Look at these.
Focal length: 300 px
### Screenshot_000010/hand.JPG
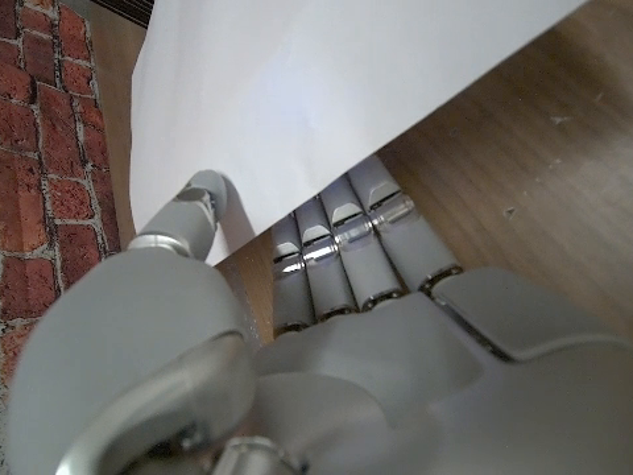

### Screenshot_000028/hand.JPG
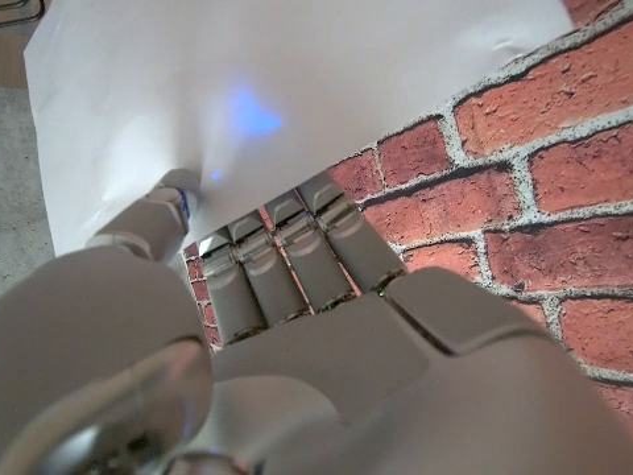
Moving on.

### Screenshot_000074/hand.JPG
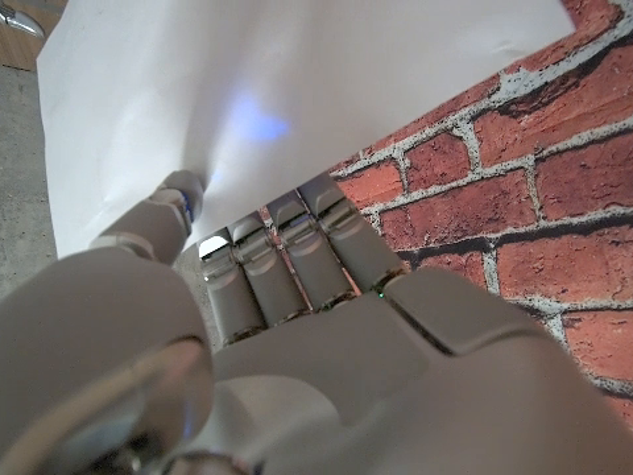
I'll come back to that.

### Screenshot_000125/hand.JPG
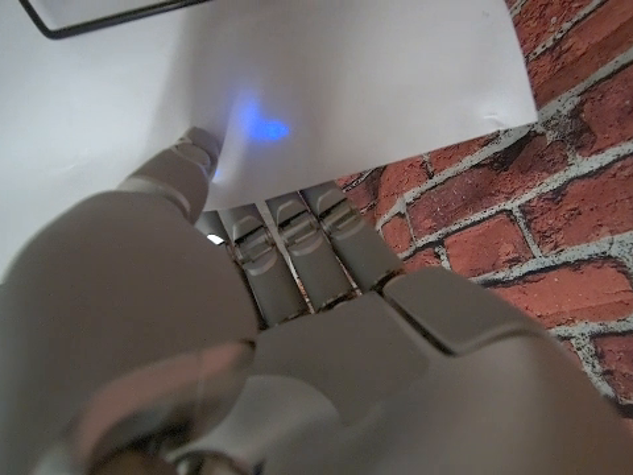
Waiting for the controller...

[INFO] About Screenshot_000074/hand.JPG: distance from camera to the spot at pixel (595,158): 27.7 cm
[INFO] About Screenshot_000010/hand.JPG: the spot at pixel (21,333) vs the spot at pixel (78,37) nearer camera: the spot at pixel (21,333)
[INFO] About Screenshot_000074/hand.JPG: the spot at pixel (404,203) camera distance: 42.9 cm
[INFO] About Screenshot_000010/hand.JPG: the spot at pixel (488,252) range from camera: 15.1 cm
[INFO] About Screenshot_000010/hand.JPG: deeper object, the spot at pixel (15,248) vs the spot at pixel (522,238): the spot at pixel (15,248)
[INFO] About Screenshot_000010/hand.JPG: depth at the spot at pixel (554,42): 14.3 cm
